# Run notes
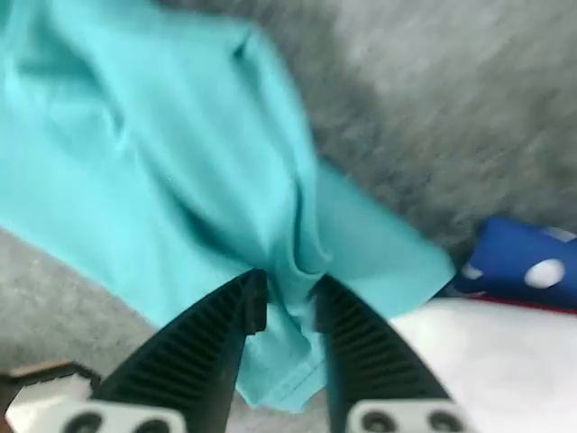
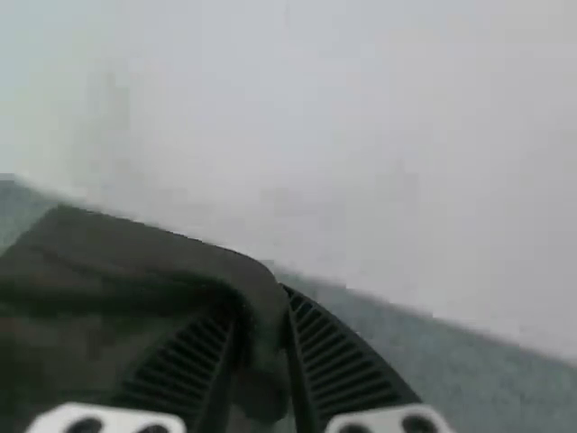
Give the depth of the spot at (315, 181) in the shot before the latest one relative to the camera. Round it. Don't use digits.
fourteen centimetres
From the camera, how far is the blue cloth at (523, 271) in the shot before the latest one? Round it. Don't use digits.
fourteen centimetres
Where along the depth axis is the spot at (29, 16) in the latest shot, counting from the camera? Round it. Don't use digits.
thirty-eight centimetres
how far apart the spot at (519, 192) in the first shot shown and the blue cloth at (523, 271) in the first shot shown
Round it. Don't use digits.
three centimetres
